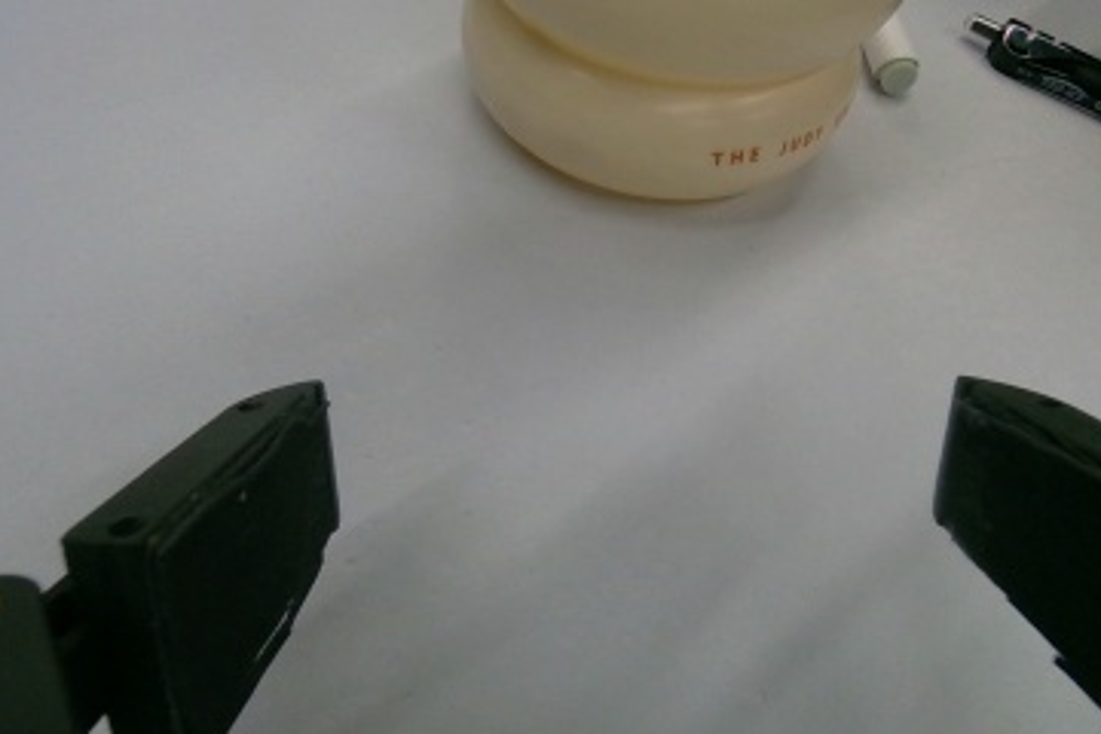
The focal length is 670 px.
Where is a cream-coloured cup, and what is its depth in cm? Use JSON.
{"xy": [652, 139], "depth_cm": 14.6}
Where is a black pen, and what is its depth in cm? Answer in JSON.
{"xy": [1032, 56], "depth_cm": 21.2}
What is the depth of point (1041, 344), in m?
0.158
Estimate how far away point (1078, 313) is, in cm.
16.4
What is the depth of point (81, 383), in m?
0.130
